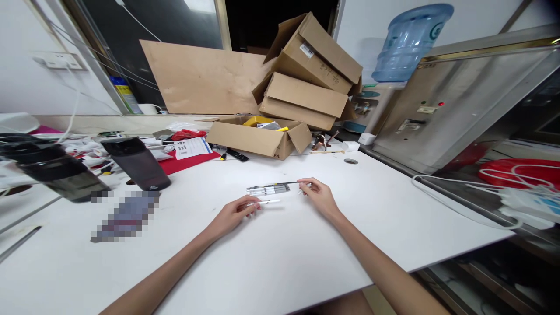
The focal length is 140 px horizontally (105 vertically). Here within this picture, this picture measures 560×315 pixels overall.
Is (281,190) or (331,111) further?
(331,111)

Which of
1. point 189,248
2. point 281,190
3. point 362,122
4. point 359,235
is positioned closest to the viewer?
point 189,248

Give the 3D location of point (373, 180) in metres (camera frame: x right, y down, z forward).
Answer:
(0.350, 0.133, 0.550)

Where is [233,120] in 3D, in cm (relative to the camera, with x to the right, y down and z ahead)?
(-30.4, -26.8, 79.6)

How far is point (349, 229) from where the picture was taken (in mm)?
298

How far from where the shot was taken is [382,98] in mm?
832

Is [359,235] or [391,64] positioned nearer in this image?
[359,235]

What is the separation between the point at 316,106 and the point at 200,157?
70.5 centimetres

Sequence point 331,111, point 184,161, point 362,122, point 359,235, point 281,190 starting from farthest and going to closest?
point 362,122 > point 331,111 > point 184,161 > point 281,190 > point 359,235

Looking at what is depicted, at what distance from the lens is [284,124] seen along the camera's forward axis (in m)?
0.880

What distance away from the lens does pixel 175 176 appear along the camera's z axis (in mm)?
525

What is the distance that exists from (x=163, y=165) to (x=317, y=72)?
3.091ft

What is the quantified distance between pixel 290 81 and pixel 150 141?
819 mm

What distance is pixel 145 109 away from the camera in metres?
0.949

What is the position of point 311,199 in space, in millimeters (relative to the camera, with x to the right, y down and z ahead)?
(67, 152, 359)

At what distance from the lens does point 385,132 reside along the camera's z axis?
0.751 metres

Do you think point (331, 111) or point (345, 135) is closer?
point (331, 111)

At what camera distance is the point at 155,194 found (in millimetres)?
423

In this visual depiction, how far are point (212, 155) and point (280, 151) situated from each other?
340 millimetres

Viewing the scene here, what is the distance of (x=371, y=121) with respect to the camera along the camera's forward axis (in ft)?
3.042

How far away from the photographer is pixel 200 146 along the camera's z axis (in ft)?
2.374

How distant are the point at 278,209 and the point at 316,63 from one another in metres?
0.886

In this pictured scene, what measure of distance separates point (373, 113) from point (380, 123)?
10.4 cm
